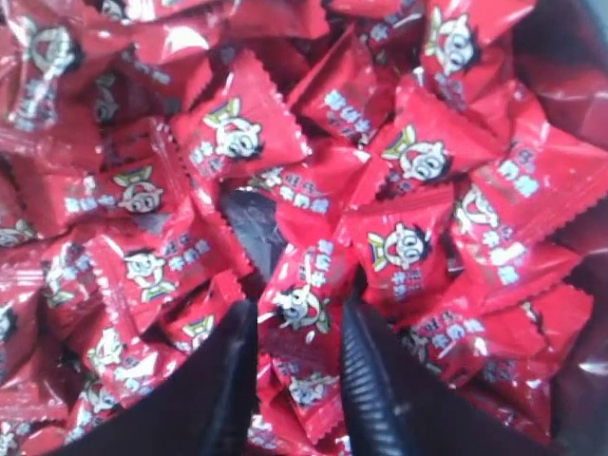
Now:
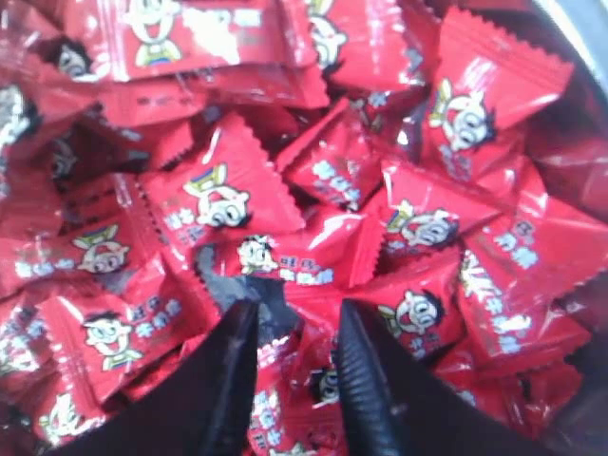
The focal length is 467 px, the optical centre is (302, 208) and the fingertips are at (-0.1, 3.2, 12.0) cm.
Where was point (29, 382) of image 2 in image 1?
[78, 313]
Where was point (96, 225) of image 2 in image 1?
[133, 165]
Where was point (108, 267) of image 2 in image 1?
[145, 207]
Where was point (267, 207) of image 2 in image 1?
[277, 138]
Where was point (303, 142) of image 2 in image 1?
[314, 73]
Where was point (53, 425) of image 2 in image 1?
[99, 355]
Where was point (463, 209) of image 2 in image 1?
[455, 141]
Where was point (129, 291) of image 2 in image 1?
[163, 231]
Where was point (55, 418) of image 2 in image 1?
[101, 349]
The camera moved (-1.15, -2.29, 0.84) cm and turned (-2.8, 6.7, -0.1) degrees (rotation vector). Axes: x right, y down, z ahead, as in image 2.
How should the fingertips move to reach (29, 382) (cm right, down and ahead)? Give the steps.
In image 1: (78, 313)
Lens distortion: small
Without the rotation = (78, 313) rotated by (2.8, -6.7, 0.1) degrees = (9, 295)
Shift in y = 295 − 382 = -87 px
Pixels from centre = 295 − 208 = 87 px
Depth = (focal length × move down − pixels from centre × move ahead) ÷ shift = (467 × (-2.29) − 87 × 0.84) ÷ (-87) = (-1069.43 − 73.08) ÷ (-87) = -1142.51 ÷ (-87) = 13.1 cm
Right of the camera ≈ -7.5 cm
Down from the camera ≈ 4.8 cm
From the fingertips = (right, down, depth) − fingertips = (-7.5, 4.8, 13.1) − (-0.1, 3.2, 12.0) = (-7.4, 1.6, 1.1) cm
If I closed now, would that point be between the fingertips? no
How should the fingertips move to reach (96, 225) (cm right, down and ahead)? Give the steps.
In image 1: (133, 165)
Lens distortion: small
Without the rotation = (133, 165) rotated by (2.8, -6.7, 0.1) degrees = (67, 139)
Shift in y = 139 − 225 = -86 px
Pixels from centre = 139 − 208 = -69 px
Depth = (focal length × move down − pixels from centre × move ahead) ÷ shift = (467 × (-2.29) − (-69) × 0.84) ÷ (-86) = (-1069.43 − (-57.96)) ÷ (-86) = -1011.47 ÷ (-86) = 11.8 cm
Right of the camera = (x − centre x) × depth ÷ focal length = (96 − 302) × 11.8 ÷ 467 = -5.2 cm
Down from the camera = (y − centre y) × depth ÷ focal length = (225 − 208) × 11.8 ÷ 467 = 0.4 cm
From the fingertips = (right, down, depth) − fingertips = (-5.2, 0.4, 11.8) − (-0.1, 3.2, 12.0) = (-5.1, -2.8, -0.2) cm
If I closed now, would that point be between the fingertips? no
